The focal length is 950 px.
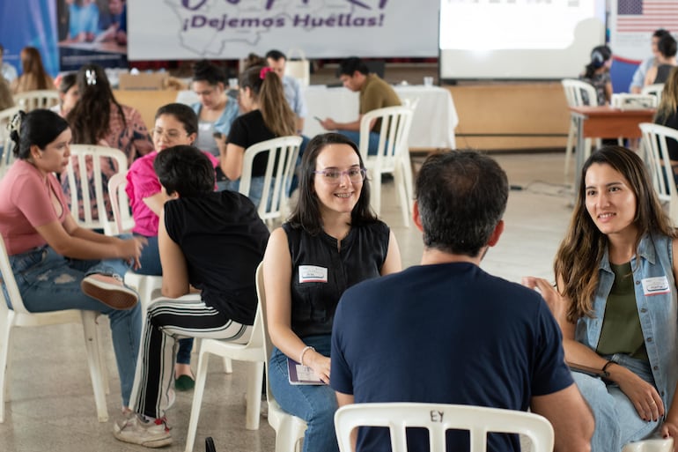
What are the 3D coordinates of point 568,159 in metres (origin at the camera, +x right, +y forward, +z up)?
(2.07, 8.55, 0.60)

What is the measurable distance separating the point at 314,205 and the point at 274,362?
1.38 ft

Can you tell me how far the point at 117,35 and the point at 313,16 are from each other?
202 cm

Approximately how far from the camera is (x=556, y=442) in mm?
1632

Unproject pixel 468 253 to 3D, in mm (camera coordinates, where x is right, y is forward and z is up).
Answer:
(216, 1575, -45)

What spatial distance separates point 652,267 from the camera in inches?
88.6

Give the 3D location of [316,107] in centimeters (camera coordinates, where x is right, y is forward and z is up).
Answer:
(-19, 799, 100)

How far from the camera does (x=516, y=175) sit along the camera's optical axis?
8641mm

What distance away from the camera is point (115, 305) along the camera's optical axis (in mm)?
3096

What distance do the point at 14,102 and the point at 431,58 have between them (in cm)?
494

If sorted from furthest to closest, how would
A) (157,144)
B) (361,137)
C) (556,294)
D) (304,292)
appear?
1. (361,137)
2. (157,144)
3. (304,292)
4. (556,294)

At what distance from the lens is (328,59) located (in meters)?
10.0

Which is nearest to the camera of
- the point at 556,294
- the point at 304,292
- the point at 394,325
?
the point at 394,325

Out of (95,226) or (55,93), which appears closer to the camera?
(95,226)

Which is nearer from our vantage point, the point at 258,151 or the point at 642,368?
the point at 642,368

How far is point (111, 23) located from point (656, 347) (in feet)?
27.4

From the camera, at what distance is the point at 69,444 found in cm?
306

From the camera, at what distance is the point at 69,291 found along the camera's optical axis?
313cm

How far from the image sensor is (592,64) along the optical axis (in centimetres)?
830

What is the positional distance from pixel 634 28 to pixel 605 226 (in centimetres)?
831

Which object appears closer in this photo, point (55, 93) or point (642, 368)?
point (642, 368)

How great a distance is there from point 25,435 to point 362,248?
1.43 metres

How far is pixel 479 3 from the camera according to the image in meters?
10.0
